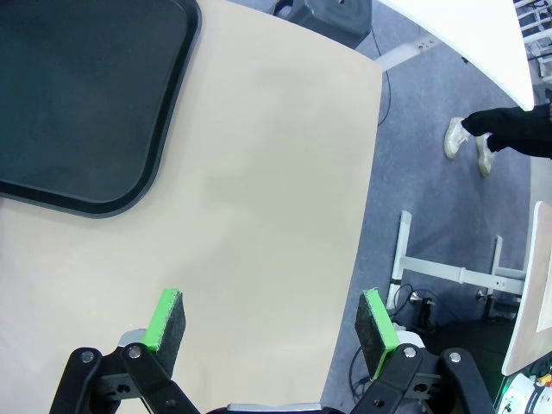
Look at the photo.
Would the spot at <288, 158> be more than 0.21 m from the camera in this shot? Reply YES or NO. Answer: YES
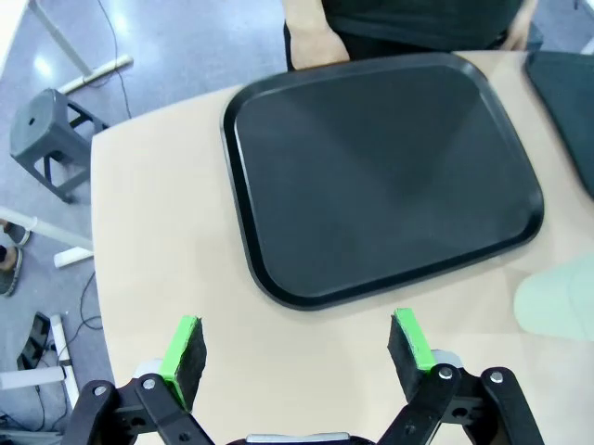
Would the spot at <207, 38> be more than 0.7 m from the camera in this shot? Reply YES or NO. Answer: YES
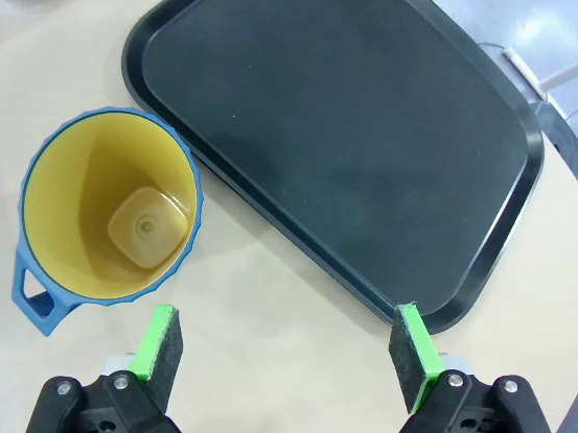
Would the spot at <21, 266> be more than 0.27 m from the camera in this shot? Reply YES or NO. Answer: NO
